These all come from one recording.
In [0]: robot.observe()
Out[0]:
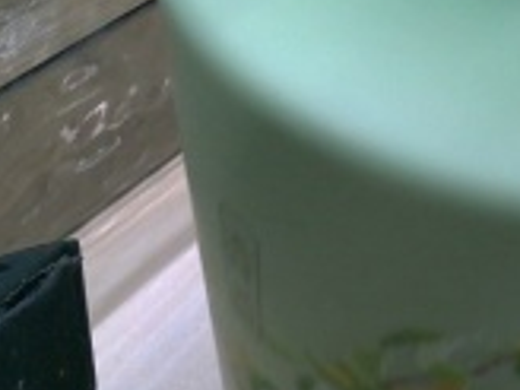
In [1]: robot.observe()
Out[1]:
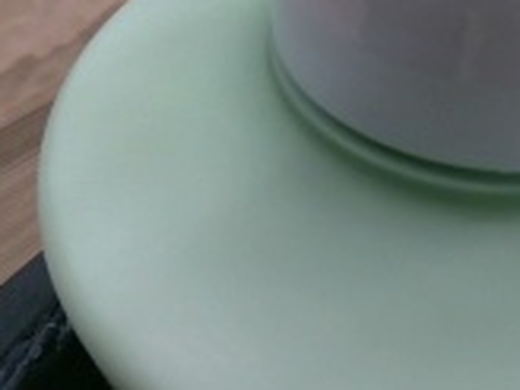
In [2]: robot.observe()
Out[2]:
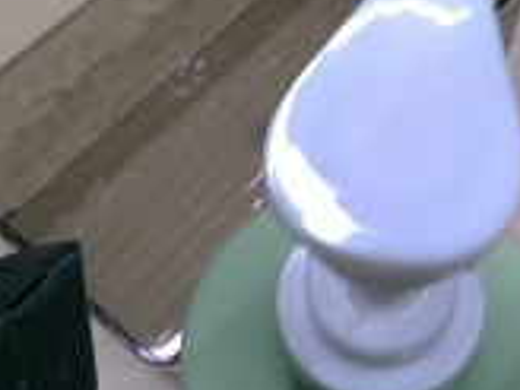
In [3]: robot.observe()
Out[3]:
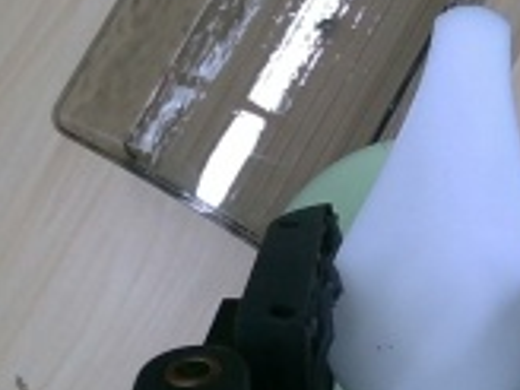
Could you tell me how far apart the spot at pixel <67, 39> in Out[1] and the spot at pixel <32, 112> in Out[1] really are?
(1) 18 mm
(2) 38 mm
(2) 38 mm
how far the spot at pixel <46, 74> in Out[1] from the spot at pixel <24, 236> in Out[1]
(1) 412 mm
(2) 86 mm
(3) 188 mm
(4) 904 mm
(2) 86 mm
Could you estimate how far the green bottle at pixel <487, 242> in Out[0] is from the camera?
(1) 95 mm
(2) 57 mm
(2) 57 mm
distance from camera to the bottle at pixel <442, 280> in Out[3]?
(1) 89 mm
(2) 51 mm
(1) 89 mm
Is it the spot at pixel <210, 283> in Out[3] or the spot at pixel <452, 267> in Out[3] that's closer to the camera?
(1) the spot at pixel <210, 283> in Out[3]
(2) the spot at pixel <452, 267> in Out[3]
(2) the spot at pixel <452, 267> in Out[3]
